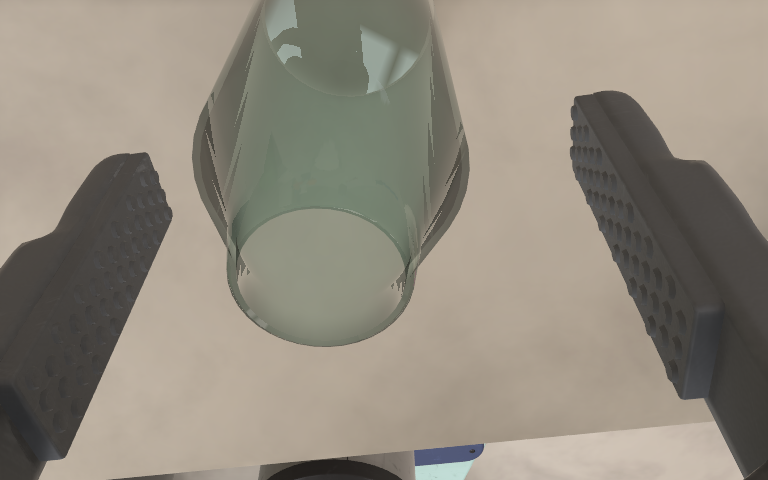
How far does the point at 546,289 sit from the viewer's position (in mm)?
342

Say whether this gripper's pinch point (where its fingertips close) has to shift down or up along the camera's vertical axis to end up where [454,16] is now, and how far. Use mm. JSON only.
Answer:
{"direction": "up", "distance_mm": 70}

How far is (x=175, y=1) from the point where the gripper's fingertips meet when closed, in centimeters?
16.2

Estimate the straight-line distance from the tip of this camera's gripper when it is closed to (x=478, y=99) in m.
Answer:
0.160

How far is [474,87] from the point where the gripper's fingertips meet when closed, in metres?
0.157

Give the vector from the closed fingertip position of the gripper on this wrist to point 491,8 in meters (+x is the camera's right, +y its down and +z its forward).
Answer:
(0.045, -0.072, 0.126)

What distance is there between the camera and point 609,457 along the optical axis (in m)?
1.383

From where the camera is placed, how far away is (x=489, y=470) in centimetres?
140.3

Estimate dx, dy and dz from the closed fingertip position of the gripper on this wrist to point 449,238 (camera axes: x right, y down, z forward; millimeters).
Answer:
(35, 15, 189)

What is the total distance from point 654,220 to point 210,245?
0.260 metres

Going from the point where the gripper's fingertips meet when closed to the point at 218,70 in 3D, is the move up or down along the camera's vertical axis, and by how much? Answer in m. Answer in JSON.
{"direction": "up", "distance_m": 0.052}

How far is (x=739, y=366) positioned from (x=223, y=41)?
235mm

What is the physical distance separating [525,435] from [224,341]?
0.186 m

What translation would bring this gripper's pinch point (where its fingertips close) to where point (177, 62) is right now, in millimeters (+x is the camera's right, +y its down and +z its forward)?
(-78, -55, 137)

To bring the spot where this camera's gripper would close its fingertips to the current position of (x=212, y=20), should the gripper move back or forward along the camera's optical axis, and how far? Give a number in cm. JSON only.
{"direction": "forward", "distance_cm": 12.8}

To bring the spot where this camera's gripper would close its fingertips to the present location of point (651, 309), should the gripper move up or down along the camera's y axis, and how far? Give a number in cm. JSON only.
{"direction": "down", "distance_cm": 2.5}

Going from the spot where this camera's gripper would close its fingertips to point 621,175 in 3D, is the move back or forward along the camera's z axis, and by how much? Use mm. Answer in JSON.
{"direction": "back", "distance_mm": 32}

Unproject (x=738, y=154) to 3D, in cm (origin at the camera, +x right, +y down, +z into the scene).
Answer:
(15.5, -3.7, 29.8)

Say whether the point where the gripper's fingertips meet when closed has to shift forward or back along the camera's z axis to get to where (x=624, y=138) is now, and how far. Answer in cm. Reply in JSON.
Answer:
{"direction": "back", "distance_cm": 2.4}

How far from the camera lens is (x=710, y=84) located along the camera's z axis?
0.279 metres
